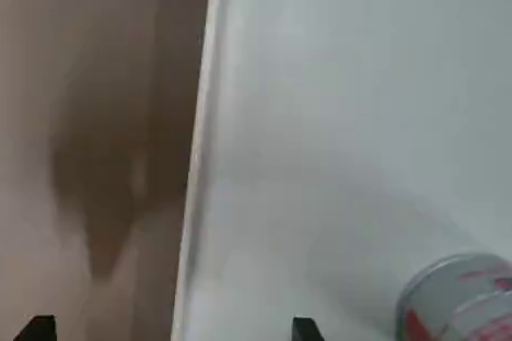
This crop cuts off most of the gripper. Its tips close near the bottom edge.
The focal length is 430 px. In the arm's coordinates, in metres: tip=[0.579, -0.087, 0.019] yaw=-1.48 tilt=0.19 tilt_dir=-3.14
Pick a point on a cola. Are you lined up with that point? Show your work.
Cola: pixel (480, 326)
Where the gripper would land: (180, 299)
Offset right in the image ~ 0.100 m
Offset up in the image ~ 0.012 m, ignoring height (the point only appears below the landing spot because of the viewpoint)
Image right, in the arm's axes = (cos(yaw), sin(yaw)) = (cos(-1.48), sin(-1.48)) = (0.091, -0.996)
Image up, in the arm's axes = (-sin(yaw), cos(yaw)) = (0.996, 0.091)
Move = offset right * image right + offset up * image up = 0.100 * (0.091, -0.996) + 0.012 * (0.996, 0.091) = (0.021, -0.099) m
Target = tip + move = (0.579, -0.087) + (0.021, -0.099) = (0.600, -0.186) m
Length of the move = sqrt(0.021**2 + (-0.099)**2) = 0.101 m
Lined up (within 0.02 m)? 0.101 >= 0.02, so no
